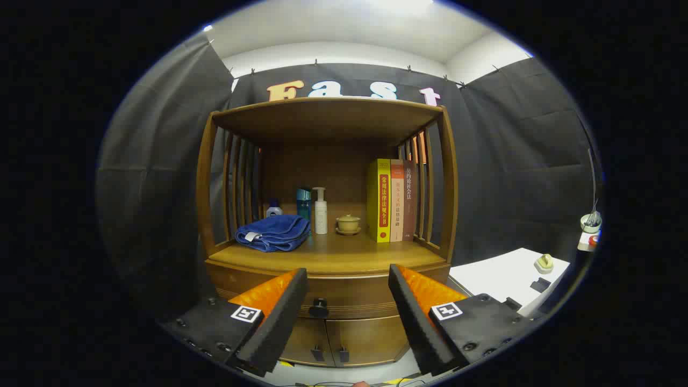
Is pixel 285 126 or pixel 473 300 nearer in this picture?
pixel 473 300

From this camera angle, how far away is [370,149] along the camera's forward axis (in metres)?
0.713

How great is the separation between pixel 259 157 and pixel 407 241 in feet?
2.217

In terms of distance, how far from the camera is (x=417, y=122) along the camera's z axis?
0.451m

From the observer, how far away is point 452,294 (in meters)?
0.084

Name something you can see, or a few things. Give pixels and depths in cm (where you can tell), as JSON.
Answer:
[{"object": "cabinet", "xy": [328, 215], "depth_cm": 71.0}, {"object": "white table", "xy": [505, 277]}, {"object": "drawer", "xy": [349, 298], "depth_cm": 31.5}, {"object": "countertop", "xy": [328, 258], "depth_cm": 40.0}, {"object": "blue towel", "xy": [274, 232], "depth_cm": 44.0}, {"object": "small cup", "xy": [348, 223], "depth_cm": 63.0}]

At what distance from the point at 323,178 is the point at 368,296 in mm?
534

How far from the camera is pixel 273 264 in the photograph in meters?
0.340

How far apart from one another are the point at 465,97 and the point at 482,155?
0.699m

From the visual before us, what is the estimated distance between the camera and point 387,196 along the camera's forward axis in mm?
538

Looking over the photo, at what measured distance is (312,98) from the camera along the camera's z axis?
334mm

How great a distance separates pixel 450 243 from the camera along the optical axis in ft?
1.110

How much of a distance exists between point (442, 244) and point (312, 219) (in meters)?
0.487

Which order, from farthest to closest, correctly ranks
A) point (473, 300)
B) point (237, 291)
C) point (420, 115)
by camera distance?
point (420, 115) > point (237, 291) > point (473, 300)

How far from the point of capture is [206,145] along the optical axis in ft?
1.030

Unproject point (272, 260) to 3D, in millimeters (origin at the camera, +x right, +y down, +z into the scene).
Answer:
(-179, 160, 363)

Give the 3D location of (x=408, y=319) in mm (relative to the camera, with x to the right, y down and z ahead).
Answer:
(35, 81, 77)

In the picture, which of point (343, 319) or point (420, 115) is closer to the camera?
point (343, 319)
